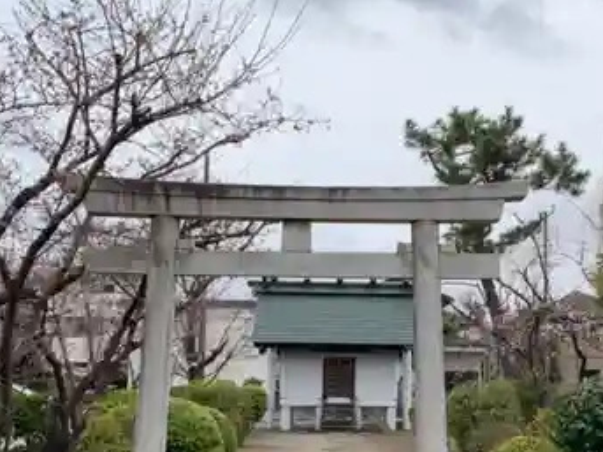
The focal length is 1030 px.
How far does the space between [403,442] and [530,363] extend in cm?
468

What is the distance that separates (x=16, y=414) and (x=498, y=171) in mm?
13193

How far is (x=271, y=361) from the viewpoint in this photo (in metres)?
31.4

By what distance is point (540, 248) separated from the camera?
23590mm

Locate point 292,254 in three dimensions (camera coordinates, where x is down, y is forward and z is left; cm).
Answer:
(27, 977, 8)

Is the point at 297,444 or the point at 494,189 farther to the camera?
the point at 297,444

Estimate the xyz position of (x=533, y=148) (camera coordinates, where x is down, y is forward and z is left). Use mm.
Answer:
(-1898, 25122, -5703)

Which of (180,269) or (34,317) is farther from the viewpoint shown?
(34,317)

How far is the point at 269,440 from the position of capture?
2584 centimetres

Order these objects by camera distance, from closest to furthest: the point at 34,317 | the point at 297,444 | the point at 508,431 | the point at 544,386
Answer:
1. the point at 34,317
2. the point at 508,431
3. the point at 544,386
4. the point at 297,444

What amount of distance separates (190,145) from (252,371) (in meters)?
33.4

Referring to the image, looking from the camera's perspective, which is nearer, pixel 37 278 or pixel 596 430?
pixel 596 430

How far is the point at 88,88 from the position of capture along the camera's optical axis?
379 inches

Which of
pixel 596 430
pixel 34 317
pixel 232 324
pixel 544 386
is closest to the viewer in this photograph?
pixel 596 430

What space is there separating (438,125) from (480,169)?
1.60 metres

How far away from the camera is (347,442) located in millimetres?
25375

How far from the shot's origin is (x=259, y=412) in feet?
88.2

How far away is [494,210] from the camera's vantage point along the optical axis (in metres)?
9.55

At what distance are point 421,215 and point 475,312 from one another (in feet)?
63.1

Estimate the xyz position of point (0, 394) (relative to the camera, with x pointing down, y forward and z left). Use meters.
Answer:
(1.77, 10.87, 3.14)

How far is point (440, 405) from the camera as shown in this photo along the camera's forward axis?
9381mm

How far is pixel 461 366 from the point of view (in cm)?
4278

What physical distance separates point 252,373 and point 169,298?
34.6 meters
